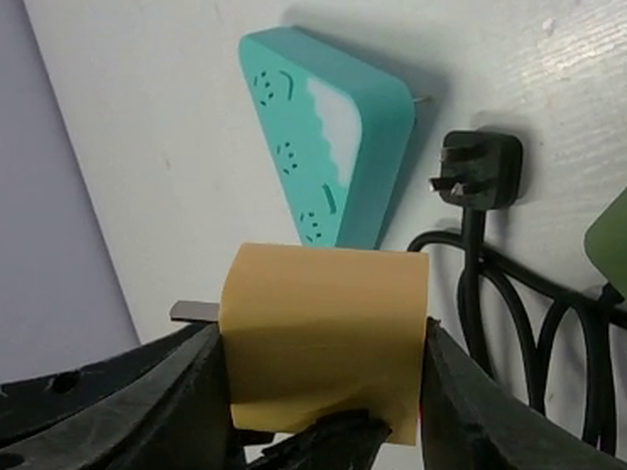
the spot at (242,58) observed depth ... 39.9 cm
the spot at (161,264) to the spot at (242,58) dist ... 31.8 cm
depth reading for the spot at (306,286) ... 13.7 cm
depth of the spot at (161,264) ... 66.7 cm
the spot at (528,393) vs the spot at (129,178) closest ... the spot at (528,393)
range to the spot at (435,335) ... 13.4 cm
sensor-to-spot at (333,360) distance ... 13.6 cm
